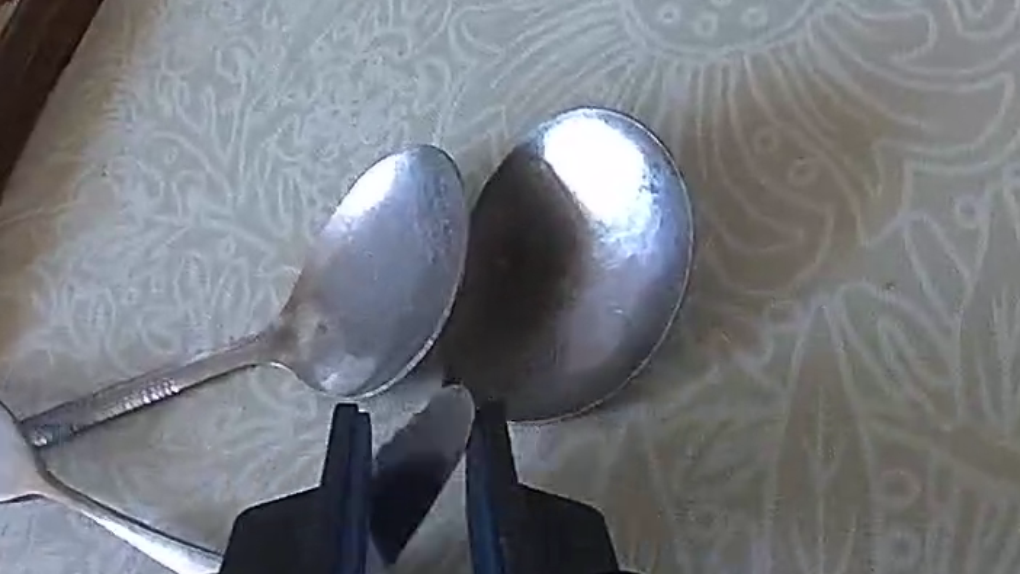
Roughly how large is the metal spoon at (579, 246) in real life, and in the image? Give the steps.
Physical size ≈ 5.0 cm
Edge pixels: (539, 420), (611, 111)
Size in the image = √((611 - 539)² + (420 - 111)²) = 317 px
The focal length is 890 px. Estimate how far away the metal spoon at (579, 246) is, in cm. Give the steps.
Distance = focal length · physical size / size in the image = 890 · 5.0 / 317 = 14.0 cm
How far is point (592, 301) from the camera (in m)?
0.13
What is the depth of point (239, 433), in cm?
17.2
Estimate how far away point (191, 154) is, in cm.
23.1
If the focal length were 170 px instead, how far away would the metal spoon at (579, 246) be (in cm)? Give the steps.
Distance = focal length · physical size / size in the image = 170 · 5.0 / 317 = 2.7 cm
